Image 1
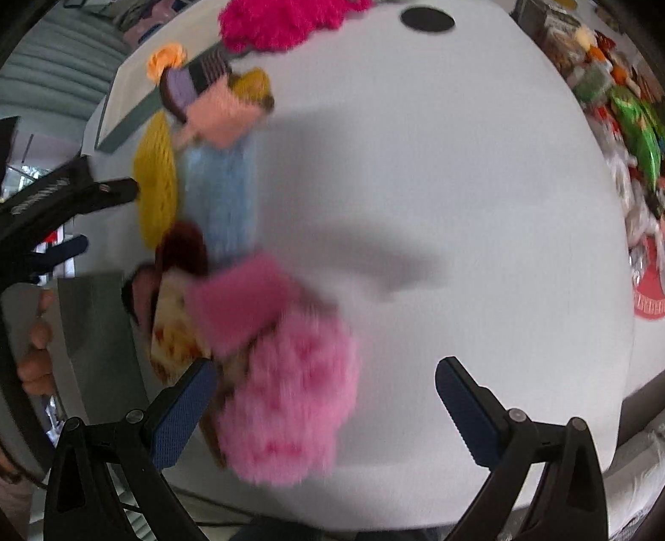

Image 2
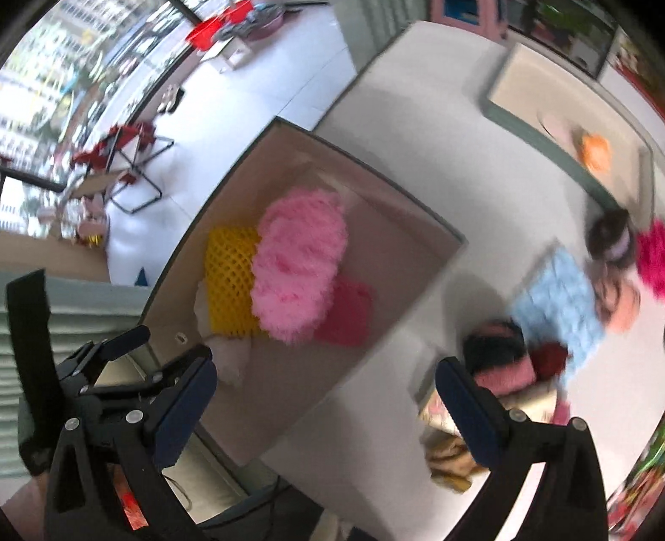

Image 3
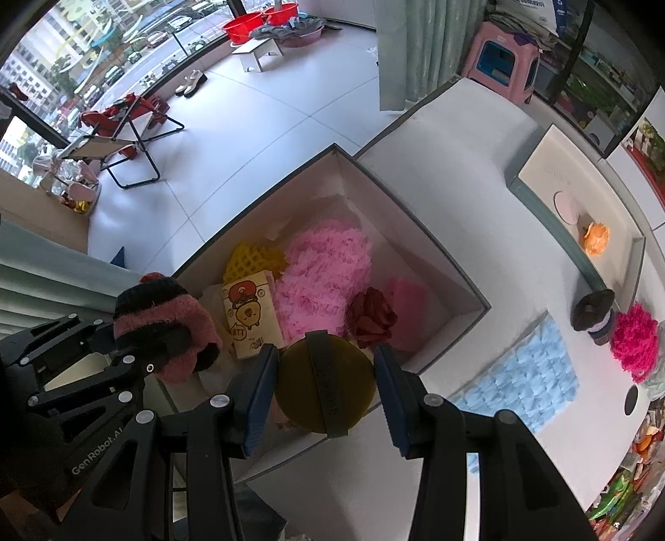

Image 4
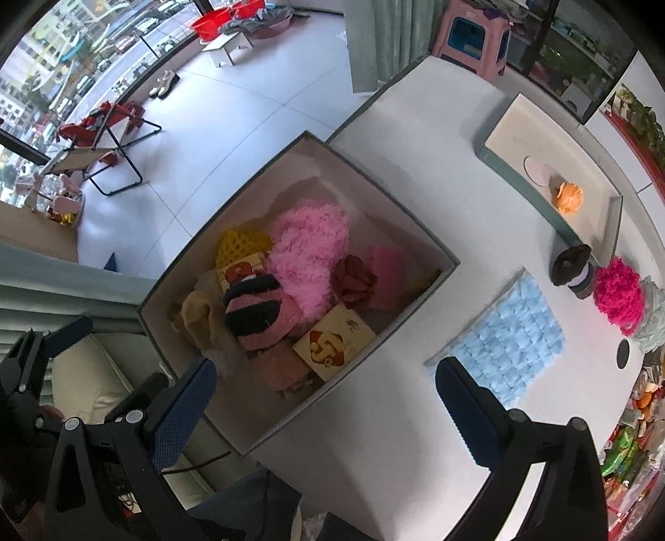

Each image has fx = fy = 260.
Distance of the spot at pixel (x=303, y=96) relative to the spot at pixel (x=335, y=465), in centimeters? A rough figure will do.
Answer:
135 centimeters
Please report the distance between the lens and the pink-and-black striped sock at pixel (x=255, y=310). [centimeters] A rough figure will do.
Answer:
21 centimeters
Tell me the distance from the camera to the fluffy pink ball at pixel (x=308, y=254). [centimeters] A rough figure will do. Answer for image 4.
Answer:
25 centimeters
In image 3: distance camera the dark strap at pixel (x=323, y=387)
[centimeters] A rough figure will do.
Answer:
11 centimeters
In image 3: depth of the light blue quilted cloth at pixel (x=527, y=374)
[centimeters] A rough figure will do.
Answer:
23 centimeters
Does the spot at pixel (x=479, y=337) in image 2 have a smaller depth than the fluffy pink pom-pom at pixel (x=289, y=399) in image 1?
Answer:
No
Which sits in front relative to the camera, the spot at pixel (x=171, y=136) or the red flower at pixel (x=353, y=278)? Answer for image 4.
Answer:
The red flower at pixel (x=353, y=278)
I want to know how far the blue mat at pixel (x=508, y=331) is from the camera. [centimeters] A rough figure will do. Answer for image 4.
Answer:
27 centimeters
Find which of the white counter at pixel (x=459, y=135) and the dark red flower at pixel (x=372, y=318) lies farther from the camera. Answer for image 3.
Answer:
The white counter
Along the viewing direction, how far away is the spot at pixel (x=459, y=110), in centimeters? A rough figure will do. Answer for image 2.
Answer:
26 centimeters
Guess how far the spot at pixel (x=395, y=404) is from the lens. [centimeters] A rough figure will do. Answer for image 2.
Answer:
24 centimeters
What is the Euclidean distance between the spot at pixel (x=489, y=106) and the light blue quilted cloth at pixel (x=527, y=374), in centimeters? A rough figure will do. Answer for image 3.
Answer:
43 centimeters
